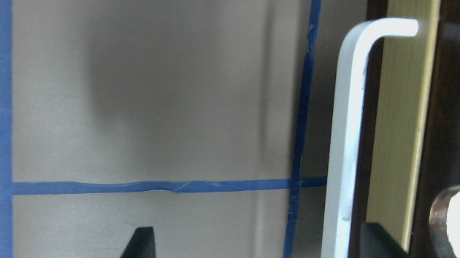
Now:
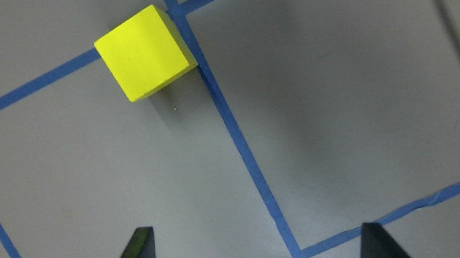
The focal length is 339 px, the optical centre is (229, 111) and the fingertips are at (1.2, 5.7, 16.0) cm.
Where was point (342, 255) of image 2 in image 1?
[57, 206]
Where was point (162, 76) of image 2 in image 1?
out of view
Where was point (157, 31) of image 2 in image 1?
out of view
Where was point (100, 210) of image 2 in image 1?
out of view
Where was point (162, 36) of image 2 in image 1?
out of view
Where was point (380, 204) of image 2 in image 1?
[128, 170]
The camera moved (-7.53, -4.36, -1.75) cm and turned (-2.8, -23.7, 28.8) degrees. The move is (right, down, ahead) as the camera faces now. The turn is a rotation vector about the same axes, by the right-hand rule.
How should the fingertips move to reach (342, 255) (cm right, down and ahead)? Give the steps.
In image 1: (57, 206)
Lens distortion: small
With the camera's turn undone = (57, 206) rotated by (2.8, 23.7, -28.8) degrees = (261, 213)
Disparity in x = 261 - 342 = -81 px
Pixels from centre = 261 - 229 = 32 px
Depth = (focal length * move right - pixels from centre * move ahead) / disparity = (339 * (-7.53) - 32 * (-1.75)) / (-81) = (-2552.67 - (-56)) / (-81) = -2496.67 / (-81) = 30.8 cm
Right of the camera = (x - centre x) * depth / focal length = (342 - 229) * 30.8 / 339 = 10.3 cm
Down from the camera = (y - centre y) * depth / focal length = (255 - 111) * 30.8 / 339 = 13.1 cm
Offset = (right, down, depth) - fingertips = (10.3, 13.1, 30.8) - (1.2, 5.7, 16.0) = (9.1, 7.4, 14.8) cm
Is that point where the fingertips would close? no
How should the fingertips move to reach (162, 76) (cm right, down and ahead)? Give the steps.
In image 1: out of view, so can't triangulate
Estimated depth ≈ 24.1 cm
Right of the camera = (x - centre x) * depth / focal length = (162 - 229) * 24.1 / 339 = -4.8 cm
Down from the camera = (y - centre y) * depth / focal length = (76 - 111) * 24.1 / 339 = -2.5 cm
Offset = (right, down, depth) - fingertips = (-4.8, -2.5, 24.1) - (1.2, 5.7, 16.0) = (-6.0, -8.2, 8.1) cm
Is that point where the fingertips would close? no
